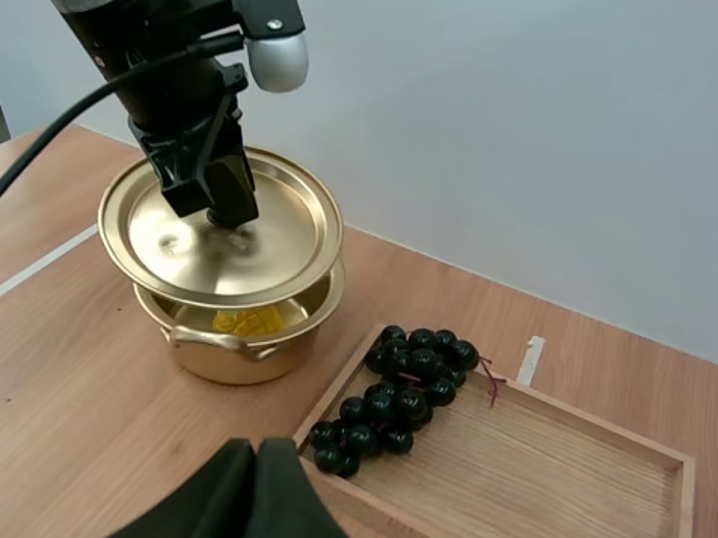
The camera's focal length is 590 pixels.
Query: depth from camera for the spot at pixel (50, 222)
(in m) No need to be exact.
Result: 0.60m.
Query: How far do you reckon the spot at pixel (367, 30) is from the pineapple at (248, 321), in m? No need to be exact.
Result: 0.28m.
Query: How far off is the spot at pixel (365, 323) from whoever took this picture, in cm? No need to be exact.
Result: 54cm.
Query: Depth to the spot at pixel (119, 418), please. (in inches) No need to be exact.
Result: 17in.
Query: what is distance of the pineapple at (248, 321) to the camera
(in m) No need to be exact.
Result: 0.42m.
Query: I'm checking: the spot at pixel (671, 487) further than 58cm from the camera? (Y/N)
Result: N.
